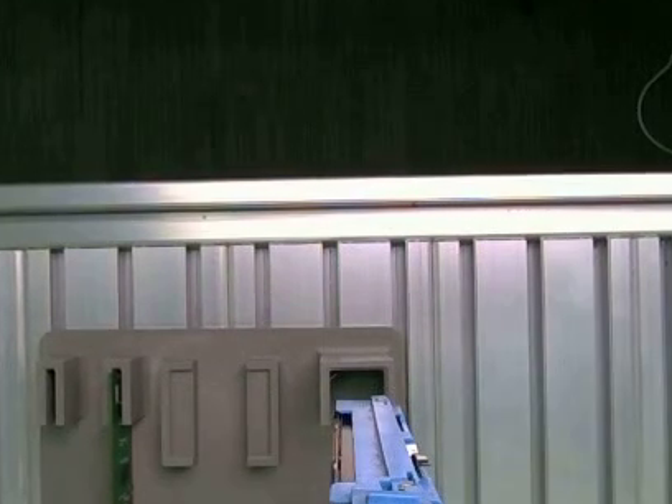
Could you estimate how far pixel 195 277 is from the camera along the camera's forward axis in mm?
377

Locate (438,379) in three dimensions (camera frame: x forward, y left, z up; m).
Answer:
(0.378, -0.060, -0.075)

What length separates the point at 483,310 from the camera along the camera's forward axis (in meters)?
0.380

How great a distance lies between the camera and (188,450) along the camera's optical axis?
35.7 centimetres

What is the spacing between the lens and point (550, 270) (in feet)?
1.253

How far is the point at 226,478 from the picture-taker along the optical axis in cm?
36.2

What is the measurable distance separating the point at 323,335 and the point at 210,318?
6.6 cm

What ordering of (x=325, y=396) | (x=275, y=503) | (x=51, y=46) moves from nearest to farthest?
(x=325, y=396) < (x=275, y=503) < (x=51, y=46)

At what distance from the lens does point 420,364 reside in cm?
37.8

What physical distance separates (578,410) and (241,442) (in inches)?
7.77

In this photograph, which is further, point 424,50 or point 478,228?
point 424,50

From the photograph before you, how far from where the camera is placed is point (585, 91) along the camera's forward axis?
1.227 metres

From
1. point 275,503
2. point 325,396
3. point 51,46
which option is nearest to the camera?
point 325,396

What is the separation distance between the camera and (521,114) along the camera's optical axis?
1224 millimetres

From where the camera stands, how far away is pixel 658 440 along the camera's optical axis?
1.240ft

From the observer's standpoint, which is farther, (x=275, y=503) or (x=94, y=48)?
(x=94, y=48)

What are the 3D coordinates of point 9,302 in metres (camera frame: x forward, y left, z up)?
(0.376, 0.189, -0.029)

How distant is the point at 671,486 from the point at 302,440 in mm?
221

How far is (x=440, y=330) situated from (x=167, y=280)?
161mm

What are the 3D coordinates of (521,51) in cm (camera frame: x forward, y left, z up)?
(122.7, -34.8, 37.5)

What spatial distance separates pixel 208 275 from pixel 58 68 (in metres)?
1.011

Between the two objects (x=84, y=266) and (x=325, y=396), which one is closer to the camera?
(x=325, y=396)

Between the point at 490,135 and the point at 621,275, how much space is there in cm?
87.9
